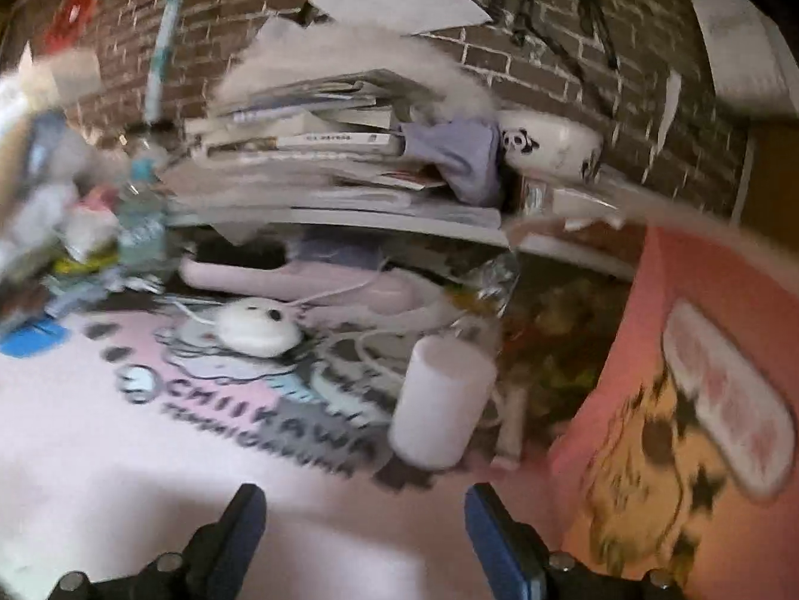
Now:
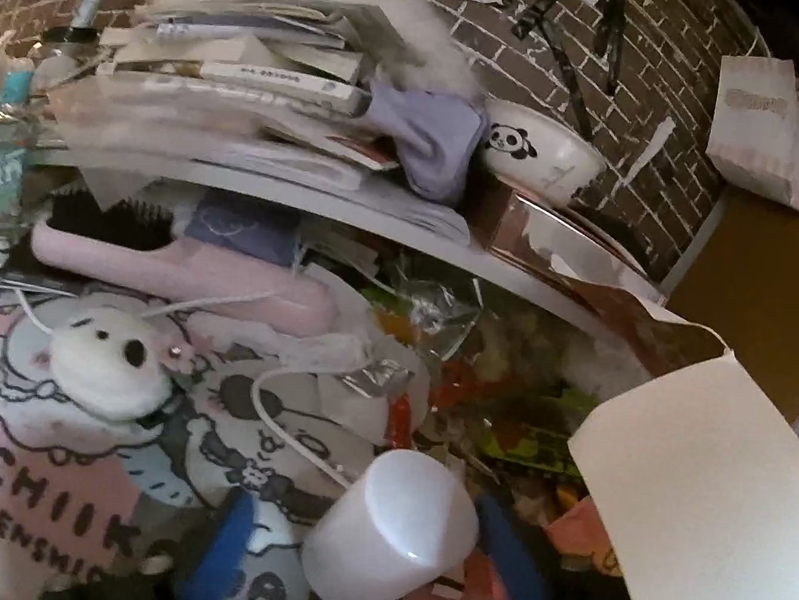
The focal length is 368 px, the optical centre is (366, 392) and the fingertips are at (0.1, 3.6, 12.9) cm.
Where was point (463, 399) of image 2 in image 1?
[528, 347]
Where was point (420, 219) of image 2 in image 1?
[460, 217]
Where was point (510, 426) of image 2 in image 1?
[572, 365]
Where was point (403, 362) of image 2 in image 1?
[471, 323]
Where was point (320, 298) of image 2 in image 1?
[402, 286]
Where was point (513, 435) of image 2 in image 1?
[575, 370]
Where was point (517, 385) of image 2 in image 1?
[581, 337]
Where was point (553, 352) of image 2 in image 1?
[615, 312]
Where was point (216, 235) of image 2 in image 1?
[320, 257]
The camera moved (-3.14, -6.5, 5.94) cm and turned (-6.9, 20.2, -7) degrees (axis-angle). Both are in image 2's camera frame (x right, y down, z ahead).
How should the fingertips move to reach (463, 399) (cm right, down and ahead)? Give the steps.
Same point in image 1: (528, 347)
Lens distortion: small
Corrected for the turn = (528, 347) rotated by (6.9, -20.2, 7) degrees = (397, 318)
Shift in y = 318 - 399 = -81 px
Pixels from centre = 318 - 392 = -74 px
Depth = (focal length * move down - pixels from centre * move ahead) / shift = (368 * (-6.5) - (-74) * 5.94) / (-81) = (-2392 - (-439.56)) / (-81) = -1952.44 / (-81) = 24.1 cm
Right of the camera ≈ 6.5 cm
Down from the camera ≈ 0.4 cm
Offset = (right, down, depth) - fingertips = (6.5, 0.4, 24.1) - (0.1, 3.6, 12.9) = (6.4, -3.2, 11.2) cm
Between the fingers? no
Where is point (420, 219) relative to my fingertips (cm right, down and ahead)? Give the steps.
Same point in image 1: (460, 217)
Lens distortion: too large to triangulate
Estimated depth ≈ 19.6 cm
Right of the camera ≈ 3.1 cm
Down from the camera ≈ -10.1 cm
Offset = (right, down, depth) - fingertips = (3.1, -10.1, 19.6) - (0.1, 3.6, 12.9) = (3.0, -13.7, 6.7) cm
Between the fingers? no
